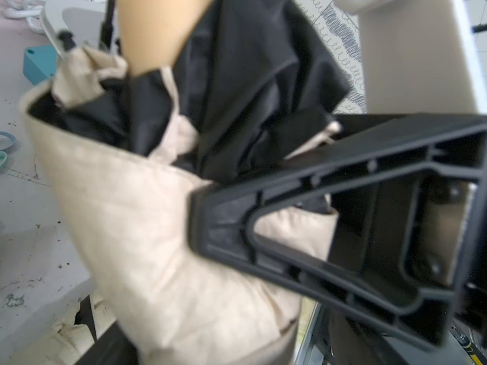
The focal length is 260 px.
I'm the arm. In my wrist camera, how far is the beige umbrella at x=156, y=248 above or below where I'm pointing? Answer in m. Return JSON. Use signs: + is down.

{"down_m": -0.045}

How far left or right of the fingertips is the beige umbrella at x=156, y=248? Answer in m. Return JSON. Use signs: + is right.

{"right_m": -0.020}

